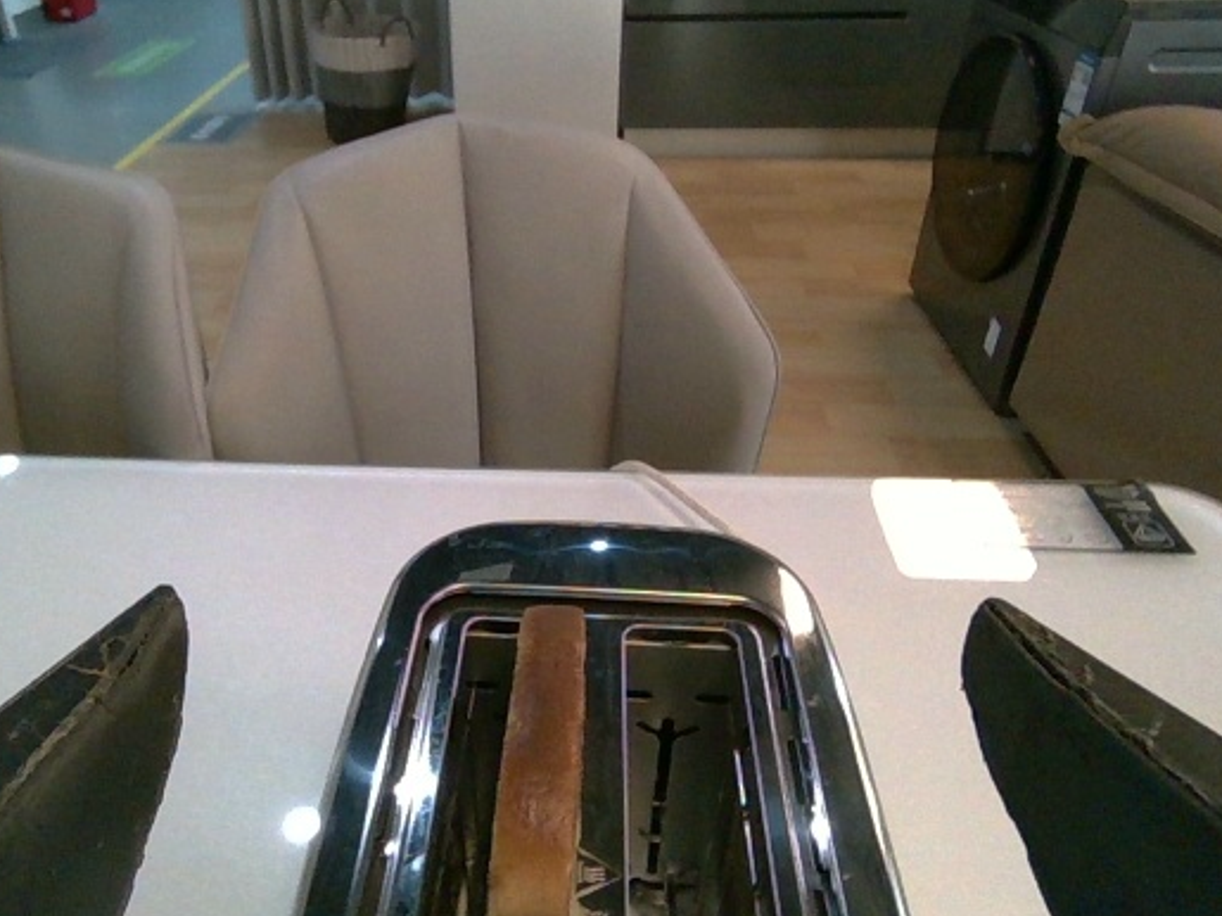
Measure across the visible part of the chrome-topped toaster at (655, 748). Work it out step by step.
Physical size ≈ 14.9 cm
Edge pixels: (338, 748), (862, 748)
Apparent size = 862 − 338 = 524 px
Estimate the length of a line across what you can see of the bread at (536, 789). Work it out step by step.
Physical size ≈ 1.8 cm
Edge pixels: (499, 786), (579, 794)
Apparent size = √((579 − 499)² + (794 − 786)²) = 80 px
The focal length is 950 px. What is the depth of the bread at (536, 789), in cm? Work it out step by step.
Depth = focal length × physical size / apparent size = 950 × 1.8 / 80 = 21.4 cm
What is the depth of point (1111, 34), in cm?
158.0
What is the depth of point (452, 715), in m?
0.28
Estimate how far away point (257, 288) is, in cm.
80.0
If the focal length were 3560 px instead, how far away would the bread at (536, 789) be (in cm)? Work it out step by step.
Depth = focal length × physical size / apparent size = 3560 × 1.8 / 80 = 80.1 cm
